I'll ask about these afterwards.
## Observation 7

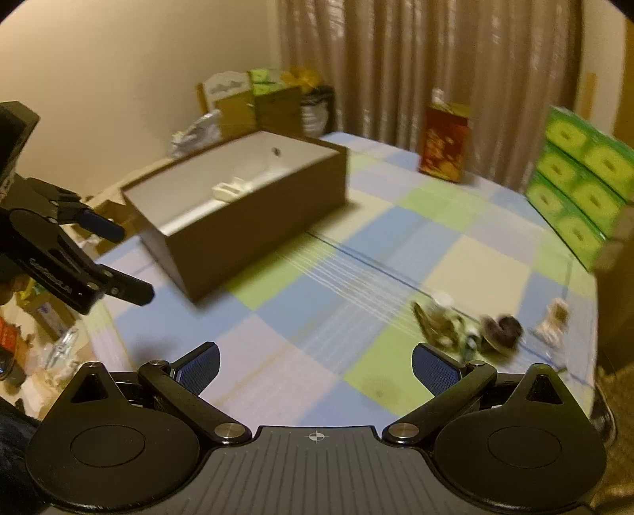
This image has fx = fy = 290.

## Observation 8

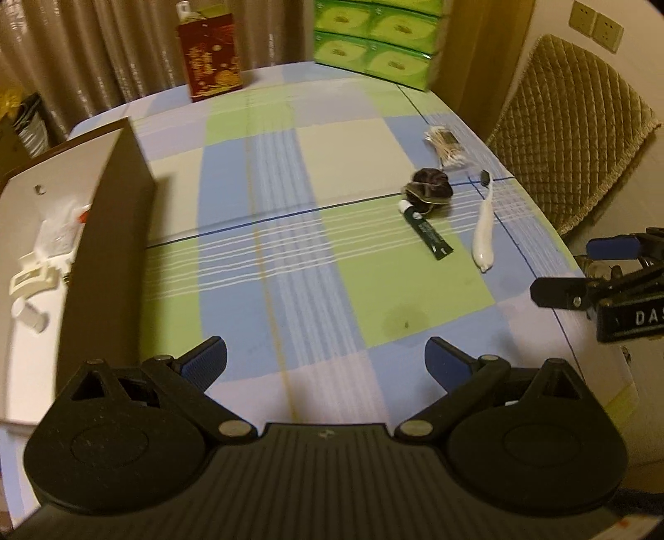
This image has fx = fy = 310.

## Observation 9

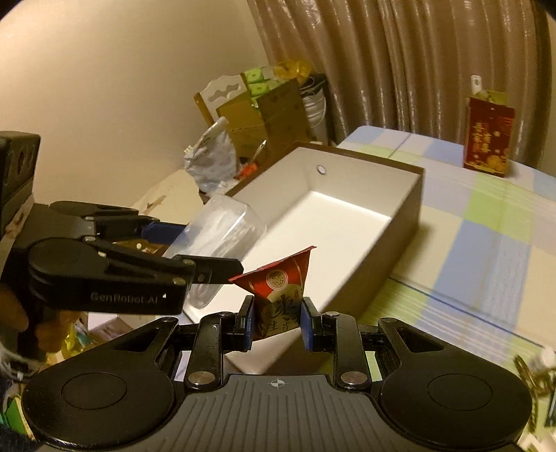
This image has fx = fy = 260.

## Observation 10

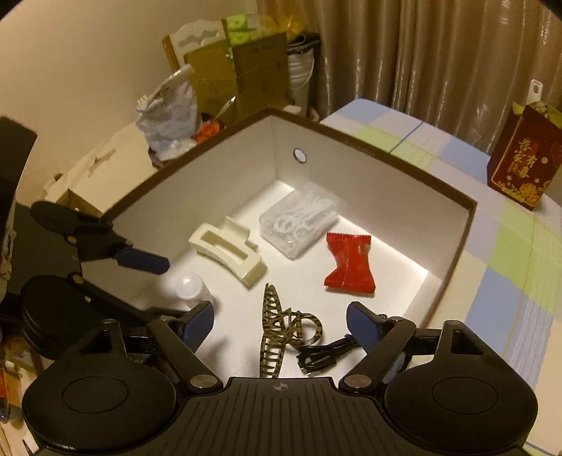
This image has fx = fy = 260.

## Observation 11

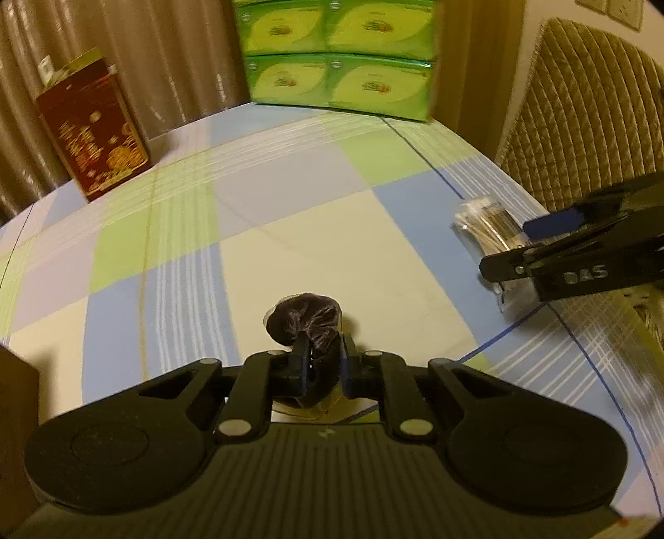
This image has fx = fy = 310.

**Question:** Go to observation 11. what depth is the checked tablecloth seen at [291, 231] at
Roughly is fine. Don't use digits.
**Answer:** Two hundred fifty-five millimetres.

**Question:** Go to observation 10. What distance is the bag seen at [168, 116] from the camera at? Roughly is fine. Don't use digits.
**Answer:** Eight hundred fifty millimetres.

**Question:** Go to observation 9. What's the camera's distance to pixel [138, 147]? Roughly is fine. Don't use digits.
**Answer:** One thousand three hundred sixty-six millimetres.

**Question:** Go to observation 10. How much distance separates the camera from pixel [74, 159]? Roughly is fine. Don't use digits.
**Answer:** One thousand seventy-three millimetres.

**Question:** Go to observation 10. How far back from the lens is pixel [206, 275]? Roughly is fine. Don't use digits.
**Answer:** Two hundred eighty-six millimetres.

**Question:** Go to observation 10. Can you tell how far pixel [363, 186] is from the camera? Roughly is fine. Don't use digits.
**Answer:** Two hundred fifty-eight millimetres.

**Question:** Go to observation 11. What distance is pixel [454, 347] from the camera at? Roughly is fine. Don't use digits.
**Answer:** One hundred eighty-four millimetres.

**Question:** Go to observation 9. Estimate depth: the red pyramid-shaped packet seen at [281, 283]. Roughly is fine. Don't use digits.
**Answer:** One hundred twenty-two millimetres.

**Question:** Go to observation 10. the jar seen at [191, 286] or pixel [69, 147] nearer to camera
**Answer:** The jar seen at [191, 286].

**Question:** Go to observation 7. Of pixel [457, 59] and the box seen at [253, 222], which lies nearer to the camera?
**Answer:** The box seen at [253, 222].

